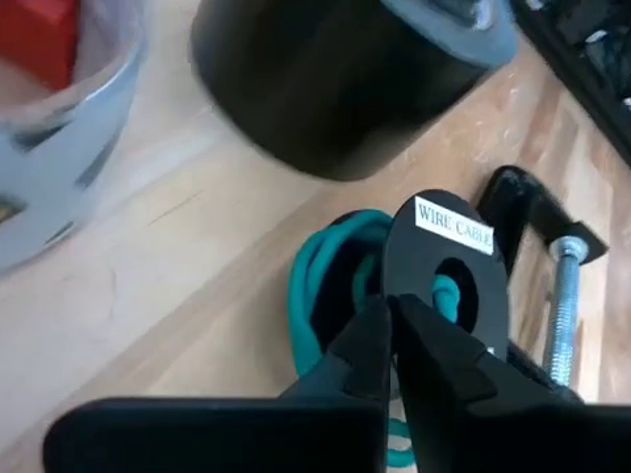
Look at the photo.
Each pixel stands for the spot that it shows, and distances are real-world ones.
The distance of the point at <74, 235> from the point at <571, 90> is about 0.466 m.
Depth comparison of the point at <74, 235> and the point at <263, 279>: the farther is the point at <263, 279>.
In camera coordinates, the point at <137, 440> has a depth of 0.036 m.
